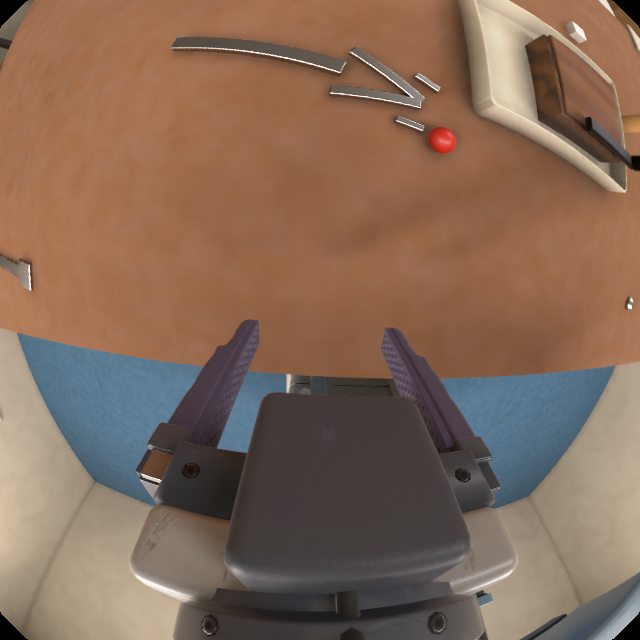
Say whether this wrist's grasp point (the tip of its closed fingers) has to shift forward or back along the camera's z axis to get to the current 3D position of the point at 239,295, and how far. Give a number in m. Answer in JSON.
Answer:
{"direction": "forward", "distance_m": 0.093}

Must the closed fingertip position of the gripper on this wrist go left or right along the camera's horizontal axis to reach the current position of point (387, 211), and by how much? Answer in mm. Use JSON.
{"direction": "right", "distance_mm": 64}

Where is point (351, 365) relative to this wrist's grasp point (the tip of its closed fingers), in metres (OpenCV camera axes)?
(0.035, 0.042, 0.125)

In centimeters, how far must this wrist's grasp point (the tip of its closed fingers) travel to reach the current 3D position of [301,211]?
12.9

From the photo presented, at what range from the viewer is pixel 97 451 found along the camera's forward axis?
5.752 feet

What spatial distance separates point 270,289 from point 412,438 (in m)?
0.236

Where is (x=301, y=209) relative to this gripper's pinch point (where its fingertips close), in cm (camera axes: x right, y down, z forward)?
(-1.8, -11.4, 6.1)

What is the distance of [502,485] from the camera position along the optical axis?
1.972m

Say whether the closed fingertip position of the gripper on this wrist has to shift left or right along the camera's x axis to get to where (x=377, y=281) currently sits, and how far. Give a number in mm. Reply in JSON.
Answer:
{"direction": "right", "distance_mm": 57}

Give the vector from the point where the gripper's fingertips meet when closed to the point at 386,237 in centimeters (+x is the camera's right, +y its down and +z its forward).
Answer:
(6.4, -9.0, 7.1)

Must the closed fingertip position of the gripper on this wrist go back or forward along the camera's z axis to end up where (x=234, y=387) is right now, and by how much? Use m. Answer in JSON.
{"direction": "back", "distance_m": 0.057}

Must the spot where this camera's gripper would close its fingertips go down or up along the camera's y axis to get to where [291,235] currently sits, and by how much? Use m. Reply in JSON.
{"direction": "up", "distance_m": 0.091}

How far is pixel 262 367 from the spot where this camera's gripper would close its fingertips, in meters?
0.150

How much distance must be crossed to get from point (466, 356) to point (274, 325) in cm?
23.7

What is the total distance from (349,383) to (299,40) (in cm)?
101.6

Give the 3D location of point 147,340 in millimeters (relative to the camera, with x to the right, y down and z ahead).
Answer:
(-219, 26, 281)

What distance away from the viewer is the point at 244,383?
1.351m

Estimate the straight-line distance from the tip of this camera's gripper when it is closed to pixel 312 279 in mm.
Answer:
101

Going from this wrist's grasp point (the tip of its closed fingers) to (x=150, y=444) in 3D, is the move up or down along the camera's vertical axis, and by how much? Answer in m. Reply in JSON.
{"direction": "down", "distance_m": 0.028}

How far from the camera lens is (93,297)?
0.846 feet
